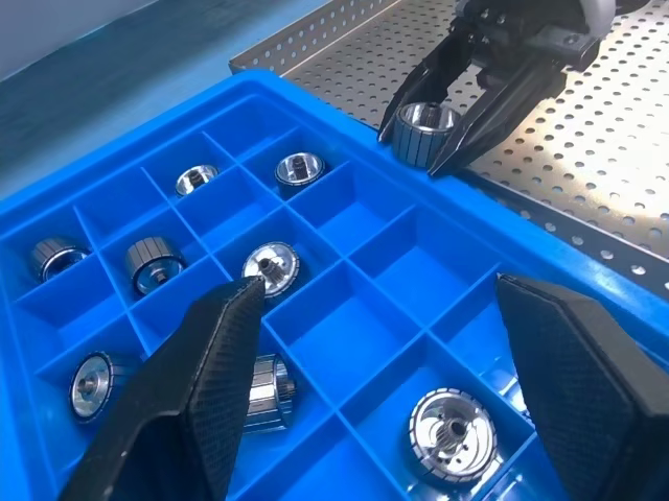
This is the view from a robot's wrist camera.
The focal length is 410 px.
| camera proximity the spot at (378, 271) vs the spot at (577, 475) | the spot at (577, 475) |
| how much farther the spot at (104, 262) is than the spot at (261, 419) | 5.7 centimetres |
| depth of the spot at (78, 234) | 27.9 centimetres |
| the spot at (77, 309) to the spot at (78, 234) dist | 5.8 centimetres |
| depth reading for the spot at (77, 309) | 25.1 centimetres |
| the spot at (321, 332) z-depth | 22.2 centimetres |
